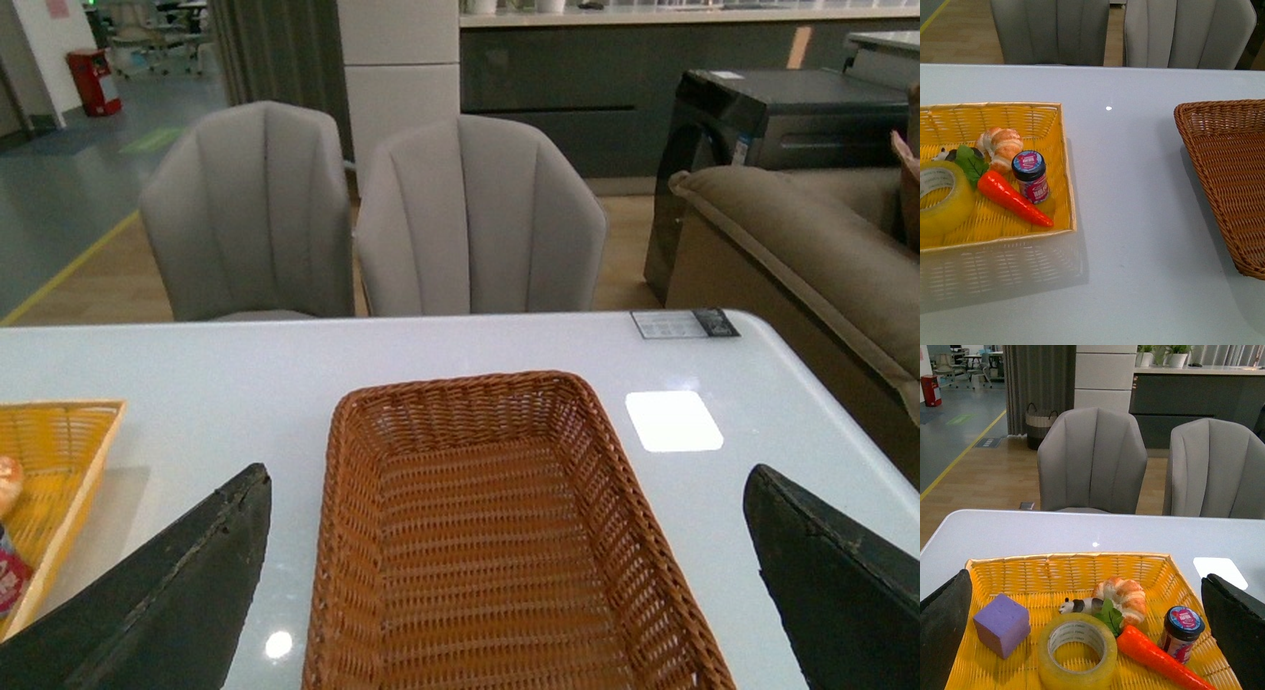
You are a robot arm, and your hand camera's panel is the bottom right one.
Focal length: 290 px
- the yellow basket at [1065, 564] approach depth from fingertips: 33.9 cm
